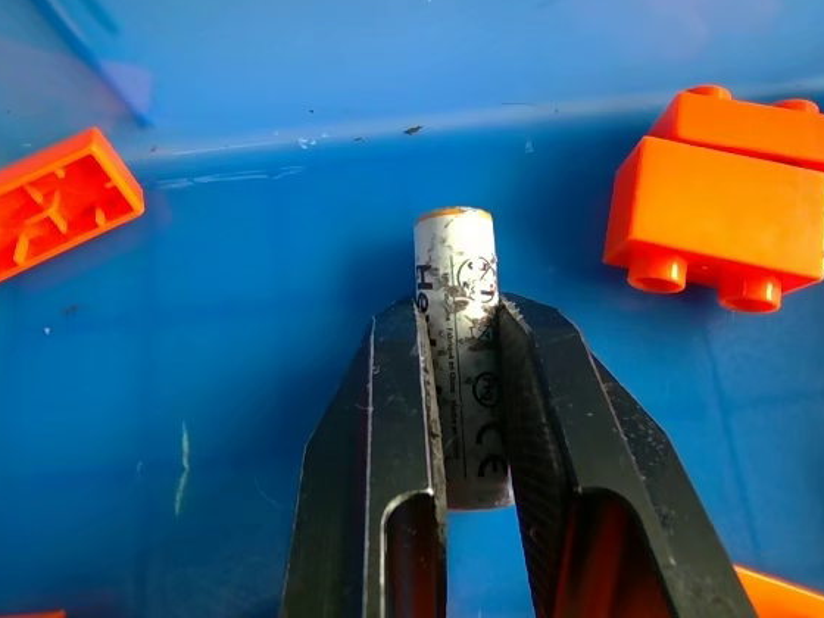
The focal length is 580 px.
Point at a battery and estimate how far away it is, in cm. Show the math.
Pixel: (455, 243)
Edges: (451, 207), (470, 508)
Size in the image = √((470 - 451)² + (508 - 207)²) = 302 px
Actual size ≈ 4.7 cm
Depth = focal length × actual size / size in the image = 580 × 4.7 / 302 = 9.0 cm
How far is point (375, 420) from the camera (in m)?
0.067
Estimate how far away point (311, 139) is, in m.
0.118
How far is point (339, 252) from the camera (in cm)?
11.2
